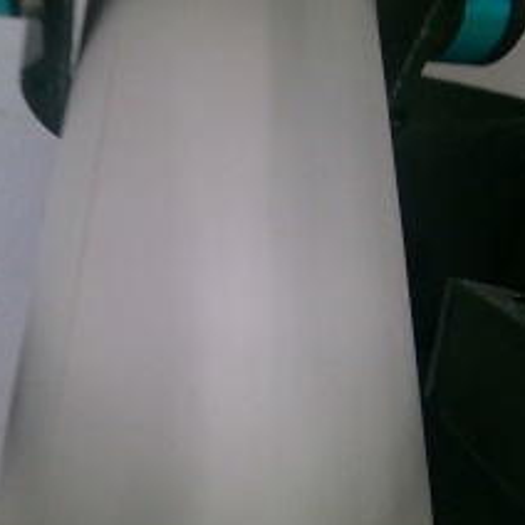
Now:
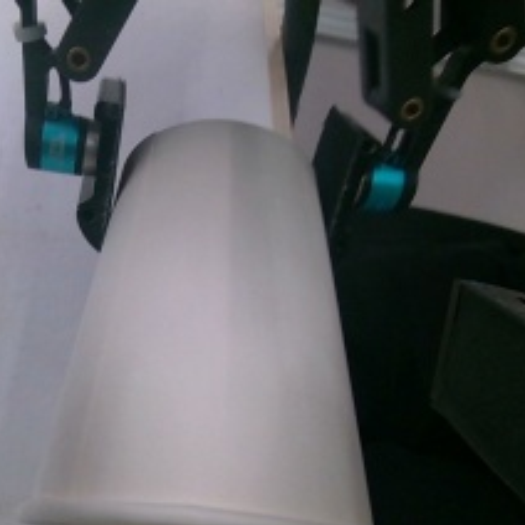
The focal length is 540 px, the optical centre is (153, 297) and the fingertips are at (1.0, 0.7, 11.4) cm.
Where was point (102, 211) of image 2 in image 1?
[58, 78]
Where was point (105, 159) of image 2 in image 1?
[56, 1]
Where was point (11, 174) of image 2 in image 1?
out of view
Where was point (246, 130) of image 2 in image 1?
out of view
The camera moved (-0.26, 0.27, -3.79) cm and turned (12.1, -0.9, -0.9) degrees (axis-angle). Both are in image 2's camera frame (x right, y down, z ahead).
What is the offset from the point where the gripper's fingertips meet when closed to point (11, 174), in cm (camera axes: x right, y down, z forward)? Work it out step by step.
Match in image 1: out of view, so can't triangulate
Estimated depth ≈ 26.5 cm
Right of the camera = (x − centre x) × depth ÷ focal length = (11 − 153) × 26.5 ÷ 540 = -7.0 cm
Down from the camera = (y − centre y) × depth ÷ focal length = (174 − 297) × 26.5 ÷ 540 = -6.0 cm
Offset = (right, down, depth) − fingertips = (-7.0, -6.0, 26.5) − (1.0, 0.7, 11.4) = (-8.0, -6.7, 15.1) cm
Between the fingers? no
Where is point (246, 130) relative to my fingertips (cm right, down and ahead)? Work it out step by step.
Match in image 1: out of view, so can't triangulate
Estimated depth ≈ 13.1 cm
Right of the camera = (x − centre x) × depth ÷ focal length = (246 − 153) × 13.1 ÷ 540 = 2.3 cm
Down from the camera = (y − centre y) × depth ÷ focal length = (130 − 297) × 13.1 ÷ 540 = -4.1 cm
Offset = (right, down, depth) − fingertips = (2.3, -4.1, 13.1) − (1.0, 0.7, 11.4) = (1.3, -4.8, 1.7) cm
Between the fingers? no
